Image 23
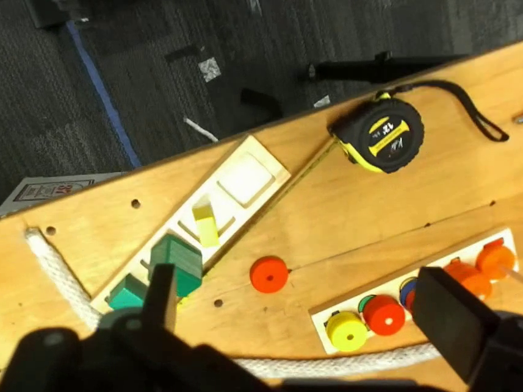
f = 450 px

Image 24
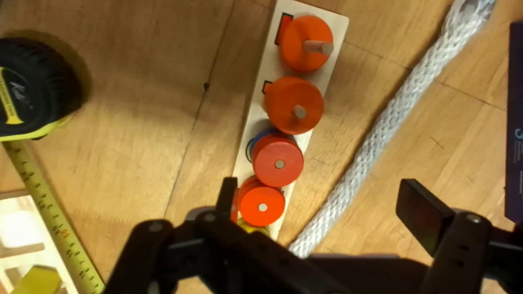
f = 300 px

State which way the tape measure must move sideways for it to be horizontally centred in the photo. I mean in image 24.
right
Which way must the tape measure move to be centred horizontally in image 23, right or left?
left
